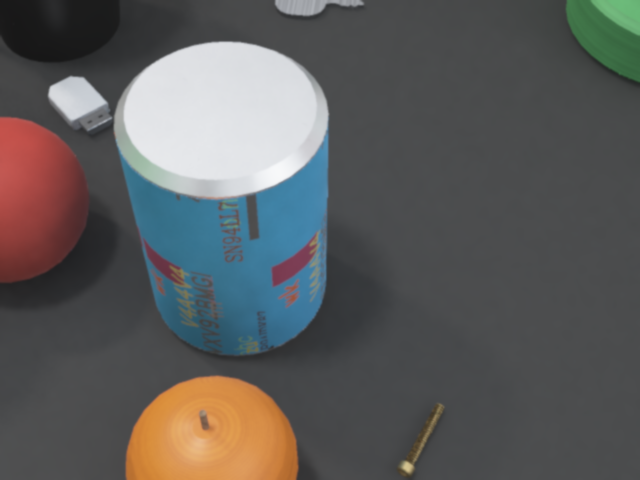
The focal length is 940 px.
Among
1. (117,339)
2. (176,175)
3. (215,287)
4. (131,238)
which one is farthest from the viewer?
(131,238)

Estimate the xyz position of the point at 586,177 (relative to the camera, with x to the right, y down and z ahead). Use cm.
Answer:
(12.7, -3.0, 45.1)

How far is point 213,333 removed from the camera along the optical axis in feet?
1.23

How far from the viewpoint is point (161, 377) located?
0.39 metres

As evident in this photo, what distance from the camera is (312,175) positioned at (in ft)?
1.06

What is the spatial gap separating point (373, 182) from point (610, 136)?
4.80 inches

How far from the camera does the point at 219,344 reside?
1.247 ft

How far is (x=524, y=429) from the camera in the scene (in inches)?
14.64

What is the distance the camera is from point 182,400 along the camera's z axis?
1.051 ft

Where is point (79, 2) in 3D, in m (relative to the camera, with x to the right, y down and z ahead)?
(-0.119, -0.118, 0.468)

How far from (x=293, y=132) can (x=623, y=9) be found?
23.6 centimetres

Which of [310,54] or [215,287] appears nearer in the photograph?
[215,287]

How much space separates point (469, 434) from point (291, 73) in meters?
0.16

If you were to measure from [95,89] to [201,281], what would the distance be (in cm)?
18.2

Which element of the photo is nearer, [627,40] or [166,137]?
[166,137]

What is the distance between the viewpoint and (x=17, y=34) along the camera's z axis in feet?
1.58

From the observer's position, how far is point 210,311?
0.36 metres

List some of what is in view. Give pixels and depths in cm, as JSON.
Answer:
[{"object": "bolt", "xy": [419, 443], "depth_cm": 36.3}]
